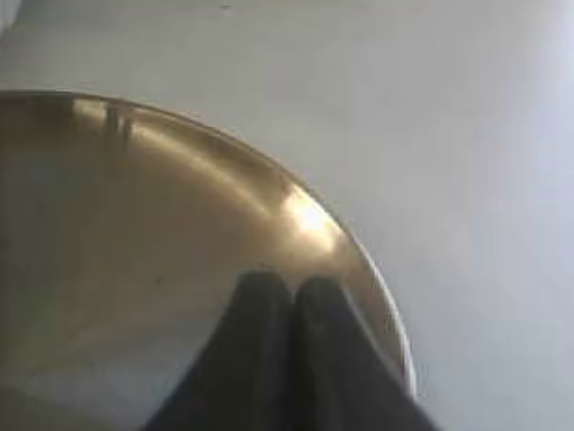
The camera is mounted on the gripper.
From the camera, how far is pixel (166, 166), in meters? From where the picture was taken, pixel (166, 166) is about 0.357 m away.
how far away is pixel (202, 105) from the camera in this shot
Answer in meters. Pixel (202, 105) lies at roughly 0.412 m from the camera.
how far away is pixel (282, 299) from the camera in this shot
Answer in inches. Pixel (282, 299) has a depth from the camera of 4.3 in.
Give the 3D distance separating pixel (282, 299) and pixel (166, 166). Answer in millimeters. Between pixel (282, 299) and pixel (166, 166), the distance is 254 mm.
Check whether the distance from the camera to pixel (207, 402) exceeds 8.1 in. No
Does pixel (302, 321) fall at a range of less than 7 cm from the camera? No
